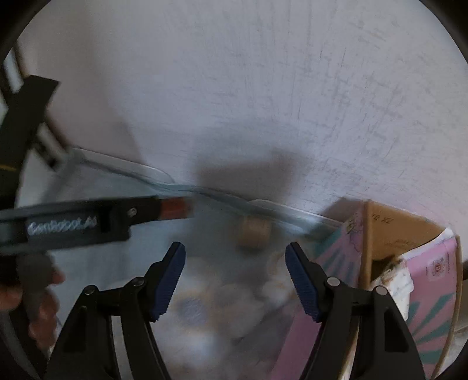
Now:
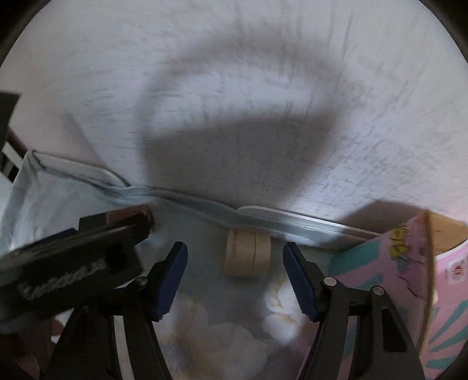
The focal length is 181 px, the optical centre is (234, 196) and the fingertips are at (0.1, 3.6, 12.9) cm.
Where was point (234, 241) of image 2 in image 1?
[246, 225]
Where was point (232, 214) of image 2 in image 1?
[247, 205]
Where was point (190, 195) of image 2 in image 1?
[219, 191]
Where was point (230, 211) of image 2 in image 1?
[246, 203]
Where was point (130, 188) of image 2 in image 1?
[174, 184]
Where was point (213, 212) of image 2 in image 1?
[233, 204]
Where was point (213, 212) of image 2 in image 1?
[233, 203]
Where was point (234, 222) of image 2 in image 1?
[247, 211]
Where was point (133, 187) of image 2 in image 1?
[177, 184]
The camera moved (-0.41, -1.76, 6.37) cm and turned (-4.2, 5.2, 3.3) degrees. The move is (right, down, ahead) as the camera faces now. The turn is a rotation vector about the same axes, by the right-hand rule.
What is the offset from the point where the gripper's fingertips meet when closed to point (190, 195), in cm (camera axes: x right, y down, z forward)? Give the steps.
Match in image 1: (219, 191)
Lens distortion: small
With the camera's turn undone = (219, 191) rotated by (4.2, -5.2, -3.3) degrees = (202, 179)
Shift in y = 179 − 195 = -16 px
Pixels from centre = 179 − 196 = -17 px
Depth = (focal length × move down − pixels from centre × move ahead) / shift = (181 × (-1.76) − (-17) × 6.37) / (-16) = (-318.56 − (-108.29)) / (-16) = -210.27 / (-16) = 13.1 cm
Right of the camera = (x − centre x) × depth / focal length = (190 − 234) × 13.1 / 181 = -3.2 cm
Down from the camera = (y − centre y) × depth / focal length = (195 − 196) × 13.1 / 181 = -0.1 cm
From the fingertips = (right, down, depth) − fingertips = (-3.2, -0.1, 13.1) − (0.1, 3.6, 12.9) = (-3.3, -3.7, 0.2) cm
If I closed now, would that point be between the fingertips? no
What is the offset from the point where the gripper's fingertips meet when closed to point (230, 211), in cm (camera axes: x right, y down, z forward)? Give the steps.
Match in image 1: (246, 203)
Lens distortion: small
With the camera's turn undone = (246, 203) rotated by (4.2, -5.2, -3.3) degrees = (230, 189)
Shift in y = 189 − 211 = -22 px
Pixels from centre = 189 − 196 = -7 px
Depth = (focal length × move down − pixels from centre × move ahead) / shift = (181 × (-1.76) − (-7) × 6.37) / (-22) = (-318.56 − (-44.59)) / (-22) = -273.97 / (-22) = 12.5 cm
Right of the camera = (x − centre x) × depth / focal length = (230 − 234) × 12.5 / 181 = -0.3 cm
Down from the camera = (y − centre y) × depth / focal length = (211 − 196) × 12.5 / 181 = 1.0 cm
From the fingertips = (right, down, depth) − fingertips = (-0.3, 1.0, 12.5) − (0.1, 3.6, 12.9) = (-0.4, -2.6, -0.4) cm
If I closed now, would that point be between the fingertips? no
